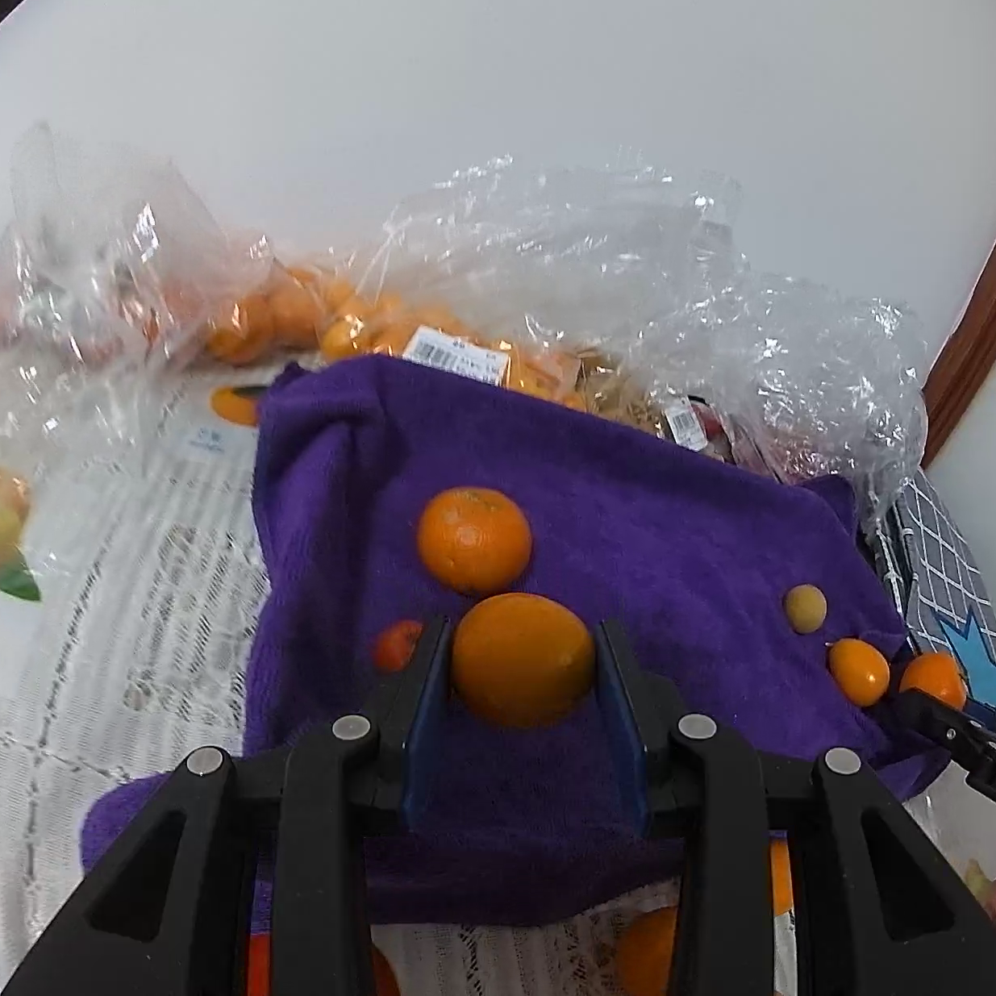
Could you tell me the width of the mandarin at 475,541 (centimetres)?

Approximately 4.1cm

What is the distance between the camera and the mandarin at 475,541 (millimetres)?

Approximately 167mm

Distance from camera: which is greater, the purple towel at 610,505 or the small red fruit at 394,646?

The purple towel

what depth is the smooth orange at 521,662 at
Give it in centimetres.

Approximately 10.7cm

